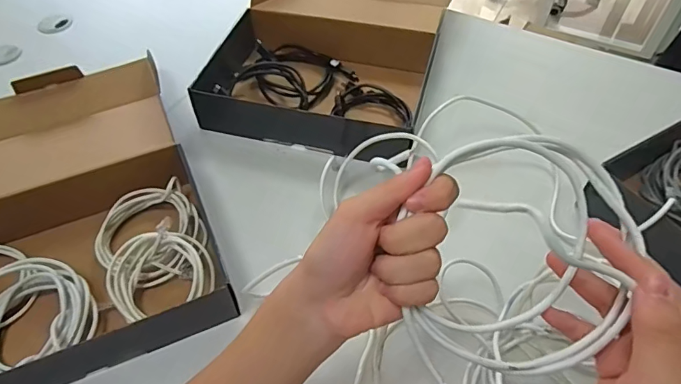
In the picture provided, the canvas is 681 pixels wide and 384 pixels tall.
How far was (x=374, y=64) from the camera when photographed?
35.92 inches

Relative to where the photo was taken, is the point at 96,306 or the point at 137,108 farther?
the point at 137,108

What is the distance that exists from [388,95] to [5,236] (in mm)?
591

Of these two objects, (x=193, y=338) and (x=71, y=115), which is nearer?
(x=193, y=338)

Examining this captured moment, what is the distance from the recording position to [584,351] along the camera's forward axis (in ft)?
0.945

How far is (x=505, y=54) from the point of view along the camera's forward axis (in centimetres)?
85.5

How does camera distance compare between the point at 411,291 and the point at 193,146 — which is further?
the point at 193,146

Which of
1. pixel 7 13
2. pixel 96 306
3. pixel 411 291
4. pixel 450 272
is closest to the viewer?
pixel 411 291

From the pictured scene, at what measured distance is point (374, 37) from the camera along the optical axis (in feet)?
2.933

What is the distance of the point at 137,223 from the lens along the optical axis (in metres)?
0.629

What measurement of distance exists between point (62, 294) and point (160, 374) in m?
0.144

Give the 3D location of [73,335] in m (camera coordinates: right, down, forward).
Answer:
(-0.295, 0.158, 0.495)

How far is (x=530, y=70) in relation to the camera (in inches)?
33.38

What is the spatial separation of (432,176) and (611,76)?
2.141 feet

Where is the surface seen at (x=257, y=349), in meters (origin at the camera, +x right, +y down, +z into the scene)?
(-0.059, 0.111, 0.323)

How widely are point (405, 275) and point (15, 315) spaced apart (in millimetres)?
508

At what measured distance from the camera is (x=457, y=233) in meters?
0.632

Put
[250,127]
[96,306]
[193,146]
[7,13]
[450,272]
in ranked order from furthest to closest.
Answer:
[7,13], [250,127], [193,146], [450,272], [96,306]

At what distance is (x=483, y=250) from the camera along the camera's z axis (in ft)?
2.046

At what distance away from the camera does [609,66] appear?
0.795 metres

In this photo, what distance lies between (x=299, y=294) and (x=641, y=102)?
2.346 feet

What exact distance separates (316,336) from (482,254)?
37.5cm

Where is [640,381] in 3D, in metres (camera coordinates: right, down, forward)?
(0.151, 0.096, 0.242)
